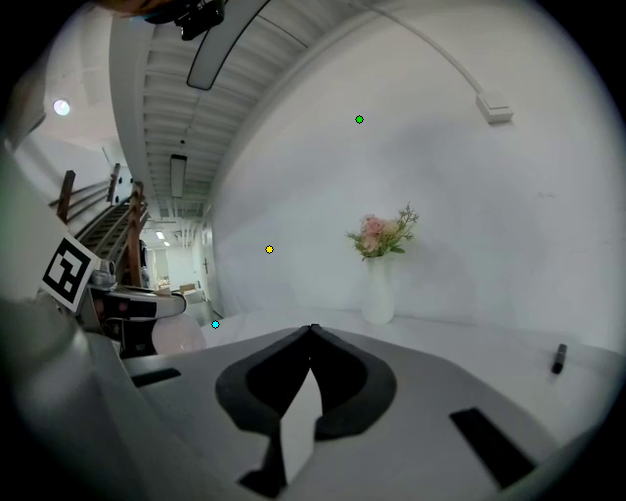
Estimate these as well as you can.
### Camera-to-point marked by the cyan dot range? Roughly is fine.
The depth at the point marked by the cyan dot is 48 cm.

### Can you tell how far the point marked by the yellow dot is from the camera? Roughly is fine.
Along the camera's viewing axis, the point marked by the yellow dot is 89 cm out.

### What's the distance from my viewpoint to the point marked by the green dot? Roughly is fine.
As far as I can tell, the point marked by the green dot is 43 cm from the camera.

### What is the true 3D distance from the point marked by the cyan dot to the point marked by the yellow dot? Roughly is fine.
The vector from the point marked by the cyan dot to the point marked by the yellow dot has a length of 52 cm.

